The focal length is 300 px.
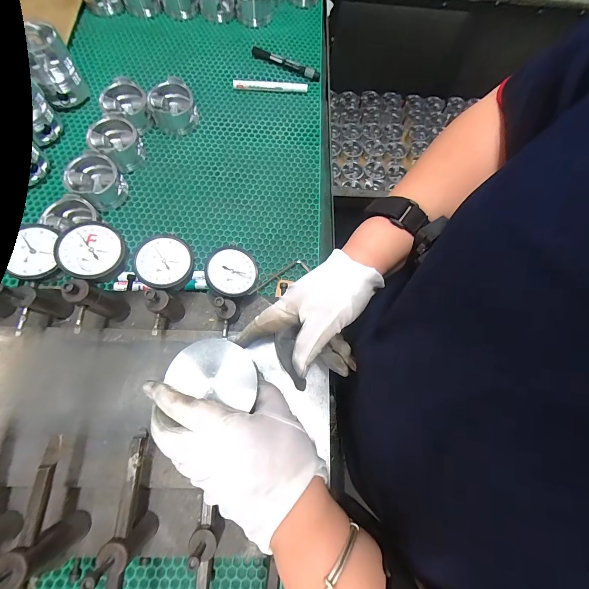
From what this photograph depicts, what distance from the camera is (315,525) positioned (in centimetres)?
20.7

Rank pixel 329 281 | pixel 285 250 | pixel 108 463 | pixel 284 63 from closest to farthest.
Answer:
1. pixel 329 281
2. pixel 108 463
3. pixel 285 250
4. pixel 284 63

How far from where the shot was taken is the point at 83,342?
314 mm

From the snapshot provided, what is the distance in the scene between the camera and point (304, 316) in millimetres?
257

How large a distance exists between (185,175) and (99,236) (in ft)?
1.020

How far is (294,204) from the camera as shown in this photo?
53.7 centimetres

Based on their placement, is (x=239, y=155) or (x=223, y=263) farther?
(x=239, y=155)

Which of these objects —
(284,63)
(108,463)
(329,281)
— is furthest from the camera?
(284,63)

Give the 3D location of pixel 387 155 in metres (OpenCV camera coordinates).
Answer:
(0.378, -0.563, 1.226)

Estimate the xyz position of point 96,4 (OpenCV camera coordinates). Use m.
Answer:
(-0.435, -0.636, 0.665)

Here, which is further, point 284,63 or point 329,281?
point 284,63

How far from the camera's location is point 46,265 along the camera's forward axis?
0.286 meters

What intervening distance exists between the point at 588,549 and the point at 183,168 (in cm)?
63.2

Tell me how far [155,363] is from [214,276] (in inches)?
4.25

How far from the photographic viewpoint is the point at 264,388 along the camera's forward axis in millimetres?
270

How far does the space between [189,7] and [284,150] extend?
17.89 inches

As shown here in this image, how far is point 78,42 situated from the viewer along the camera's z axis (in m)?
0.647

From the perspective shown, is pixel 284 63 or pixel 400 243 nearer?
pixel 400 243

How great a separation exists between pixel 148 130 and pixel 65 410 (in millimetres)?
515

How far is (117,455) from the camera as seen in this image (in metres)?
0.287

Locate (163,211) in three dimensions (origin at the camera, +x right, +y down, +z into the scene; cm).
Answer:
(-22.5, -14.3, 51.9)

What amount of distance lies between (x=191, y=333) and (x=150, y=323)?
0.047 meters

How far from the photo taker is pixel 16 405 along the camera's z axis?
30.0cm
